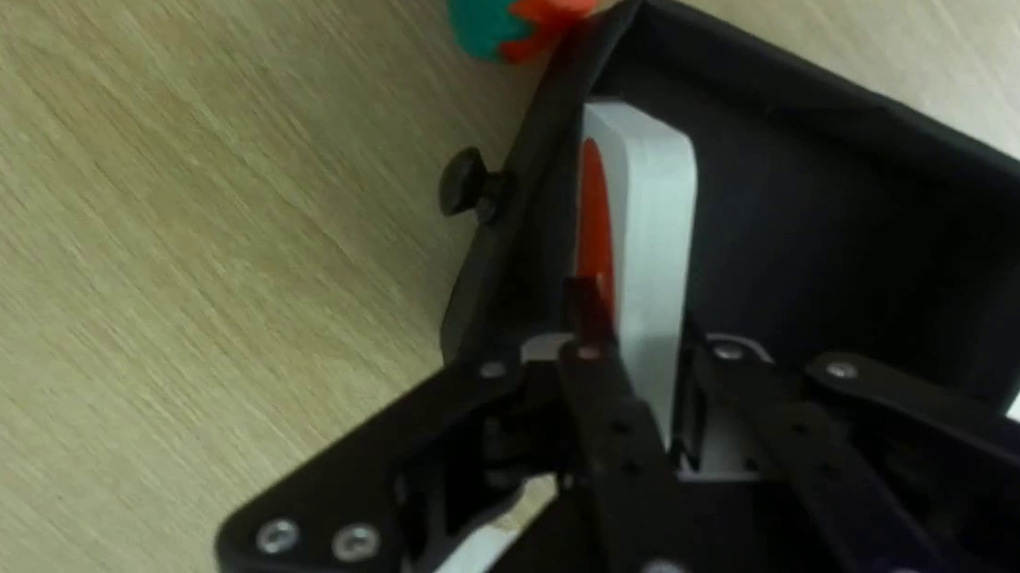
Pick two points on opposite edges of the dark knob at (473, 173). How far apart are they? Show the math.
True size ≈ 2.2 cm
Edges: (467, 210), (478, 150)
Size in pixels = √((478 - 467)² + (210 - 150)²) = 61 px
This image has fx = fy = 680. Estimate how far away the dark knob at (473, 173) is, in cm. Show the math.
Distance = focal length × true size / size in pixels = 680 × 2.2 / 61 = 24.5 cm
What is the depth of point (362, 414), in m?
0.270
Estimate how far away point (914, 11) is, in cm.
25.3
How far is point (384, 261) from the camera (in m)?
0.257
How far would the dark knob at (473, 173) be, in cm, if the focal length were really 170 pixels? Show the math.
Distance = focal length × true size / size in pixels = 170 × 2.2 / 61 = 6.1 cm
